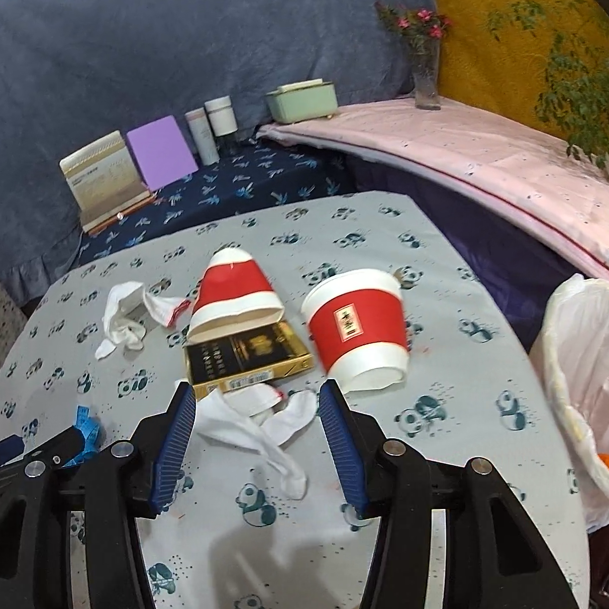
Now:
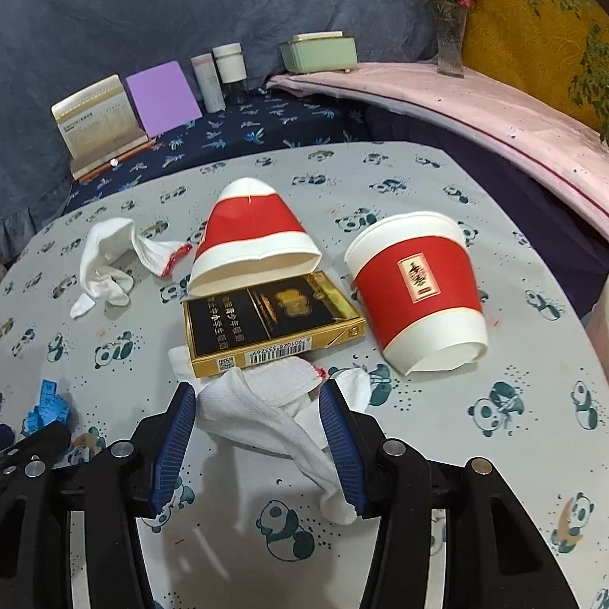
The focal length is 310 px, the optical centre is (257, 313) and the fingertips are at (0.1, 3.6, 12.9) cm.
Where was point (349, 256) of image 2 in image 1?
[304, 308]
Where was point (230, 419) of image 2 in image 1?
[216, 423]
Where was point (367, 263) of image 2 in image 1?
[315, 313]
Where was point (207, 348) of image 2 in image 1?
[200, 378]
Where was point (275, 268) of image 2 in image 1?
[250, 319]
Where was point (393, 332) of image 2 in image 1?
[330, 363]
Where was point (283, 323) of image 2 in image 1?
[253, 360]
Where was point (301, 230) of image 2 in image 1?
[270, 289]
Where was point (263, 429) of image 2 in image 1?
[240, 431]
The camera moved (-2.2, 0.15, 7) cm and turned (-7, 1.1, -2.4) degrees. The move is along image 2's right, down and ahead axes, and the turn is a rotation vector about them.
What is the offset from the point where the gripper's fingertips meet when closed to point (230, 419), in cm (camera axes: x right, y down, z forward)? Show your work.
Match in image 1: (216, 423)
Lens distortion: too large to triangulate
Estimated depth ≈ 12.3 cm
Right of the camera ≈ -1.1 cm
Down from the camera ≈ 4.4 cm
From the fingertips = (right, down, depth) - fingertips = (-1.1, 4.4, 12.3) - (0.1, 3.6, 12.9) = (-1.2, 0.8, -0.6) cm
Would the fingertips close on that exact spot? yes
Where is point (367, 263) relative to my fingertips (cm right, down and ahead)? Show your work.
Match in image 1: (315, 313)
Lens distortion: too large to triangulate
Estimated depth ≈ 16.8 cm
Right of the camera ≈ 6.3 cm
Down from the camera ≈ -2.9 cm
From the fingertips = (right, down, depth) - fingertips = (6.3, -2.9, 16.8) - (0.1, 3.6, 12.9) = (6.2, -6.5, 3.9) cm
Would the fingertips close on that exact spot? no
